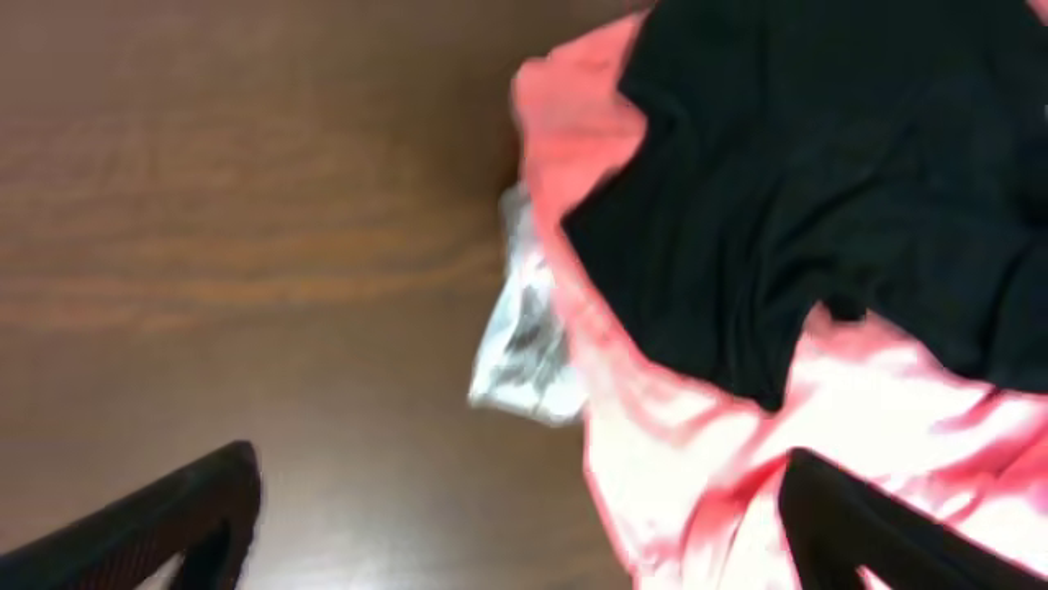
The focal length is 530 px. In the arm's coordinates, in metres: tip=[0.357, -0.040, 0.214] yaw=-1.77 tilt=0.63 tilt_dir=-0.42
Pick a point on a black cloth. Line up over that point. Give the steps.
Black cloth: at (831, 181)
Going straight down, the gripper lands at: (463, 420)
Error right in the picture ~ 0.215 m
Error up in the picture ~ 0.141 m
Picture right, in the arm's axes = (cos(yaw), sin(yaw)) = (cos(-1.77), sin(-1.77)) = (-0.198, -0.980)
Picture up, in the arm's axes = (-sin(yaw), cos(yaw)) = (0.980, -0.198)
Move = error right * picture right + error up * picture up = 0.215 * (-0.198, -0.980) + 0.141 * (0.980, -0.198) = (0.096, -0.239) m
Goal = tip + move = (0.357, -0.040) + (0.096, -0.239) = (0.453, -0.279) m
Length of the move = sqrt(0.096**2 + (-0.239)**2) = 0.258 m
Lined up before moving (within 0.02 m)? 0.258 >= 0.02, so no
